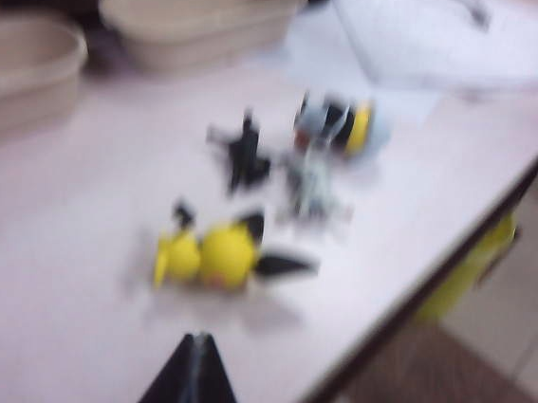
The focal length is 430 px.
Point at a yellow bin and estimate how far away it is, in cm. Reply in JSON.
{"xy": [496, 239], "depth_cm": 83.8}
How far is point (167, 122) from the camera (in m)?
0.33
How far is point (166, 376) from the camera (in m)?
0.08
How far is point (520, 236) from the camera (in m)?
1.21
